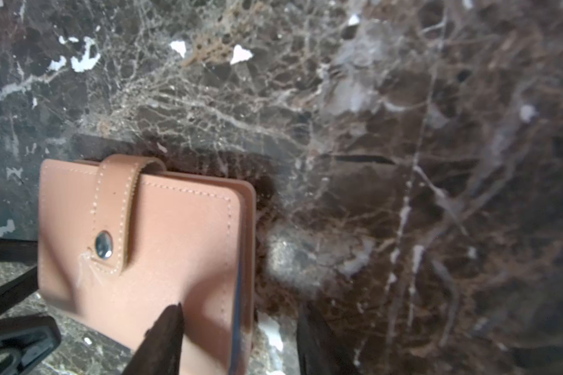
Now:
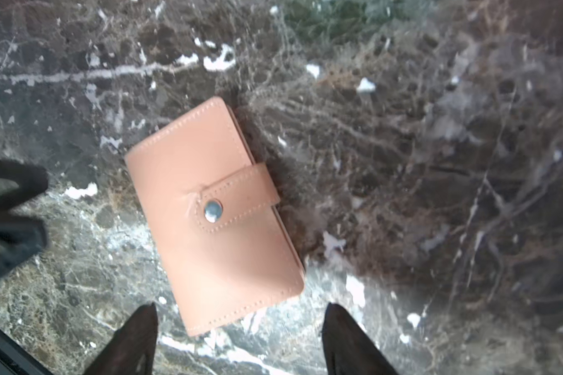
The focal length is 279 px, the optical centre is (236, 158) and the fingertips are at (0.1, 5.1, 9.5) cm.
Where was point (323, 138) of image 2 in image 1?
[204, 137]
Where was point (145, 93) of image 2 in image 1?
[30, 112]
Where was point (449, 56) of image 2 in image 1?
out of view
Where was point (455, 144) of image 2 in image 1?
[367, 119]
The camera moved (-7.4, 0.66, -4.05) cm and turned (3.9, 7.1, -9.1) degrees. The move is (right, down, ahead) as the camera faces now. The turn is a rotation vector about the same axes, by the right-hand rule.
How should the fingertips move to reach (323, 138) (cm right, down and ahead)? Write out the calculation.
Match in image 1: (204, 137)
Lens distortion: small
Corrected for the turn = (204, 137) rotated by (-3.9, -7.1, 9.1) degrees = (171, 148)
Parallax in x = 171 - 323 = -152 px
Pixels from centre = 171 - 236 = -65 px
Depth = (focal length × move right - pixels from centre × move ahead) / parallax = (279 × (-7.4) - (-65) × (-4.05)) / (-152) = (-2064.6 - 263.25) / (-152) = -2327.85 / (-152) = 15.3 cm
Right of the camera = (x - centre x) × depth / focal length = (323 - 236) × 15.3 / 279 = 4.8 cm
Down from the camera = (y - centre y) × depth / focal length = (138 - 158) × 15.3 / 279 = -1.1 cm
From the fingertips = (right, down, depth) - fingertips = (4.8, -1.1, 15.3) - (0.1, 5.1, 9.5) = (4.7, -6.2, 5.8) cm
Between the fingers? no
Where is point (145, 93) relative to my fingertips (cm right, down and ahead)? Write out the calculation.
Match in image 1: (30, 112)
Lens distortion: small
Corrected for the turn = (30, 112) rotated by (-3.9, -7.1, 9.1) degrees = (-16, 90)
Parallax in x = -16 - 145 = -161 px
Pixels from centre = -16 - 236 = -252 px
Depth = (focal length × move right - pixels from centre × move ahead) / parallax = (279 × (-7.4) - (-252) × (-4.05)) / (-161) = (-2064.6 - 1020.6) / (-161) = -3085.2 / (-161) = 19.2 cm
Right of the camera ≈ -6.2 cm
Down from the camera ≈ -4.2 cm
From the fingertips = (right, down, depth) - fingertips = (-6.2, -4.2, 19.2) - (0.1, 5.1, 9.5) = (-6.3, -9.3, 9.7) cm
Between the fingers? no
